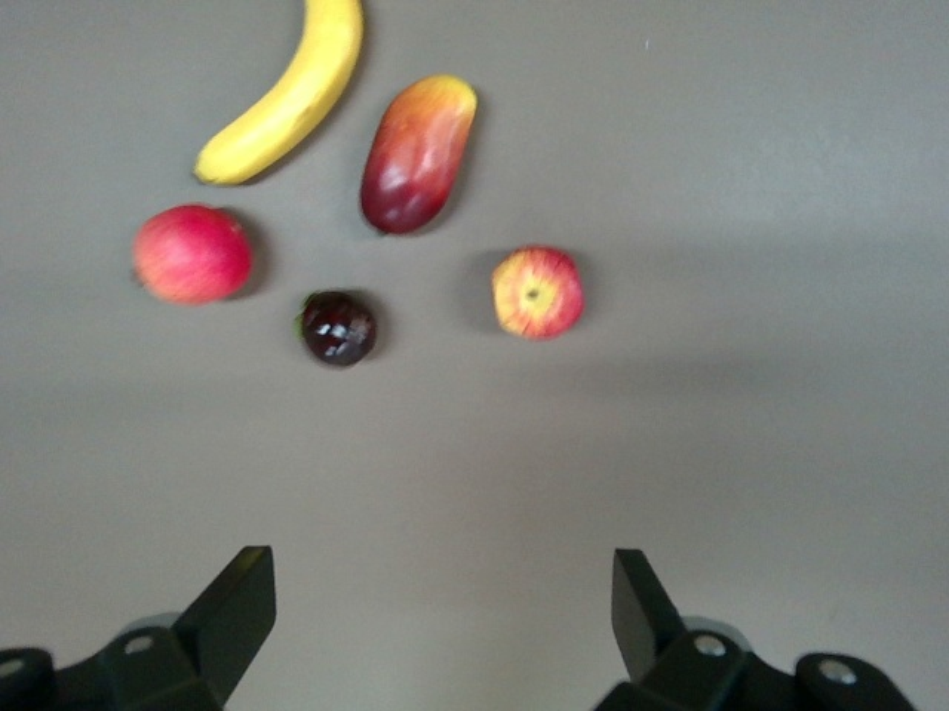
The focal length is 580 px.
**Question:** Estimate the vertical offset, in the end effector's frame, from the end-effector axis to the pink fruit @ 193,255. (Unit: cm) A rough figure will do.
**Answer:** The gripper should go 12 cm up.

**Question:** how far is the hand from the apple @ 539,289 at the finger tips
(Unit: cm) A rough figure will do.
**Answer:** I'd put it at 27 cm.

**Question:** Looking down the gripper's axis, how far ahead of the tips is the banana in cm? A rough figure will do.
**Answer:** About 27 cm along the axis.

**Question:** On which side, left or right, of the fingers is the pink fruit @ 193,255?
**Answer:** Pretty sure it's left.

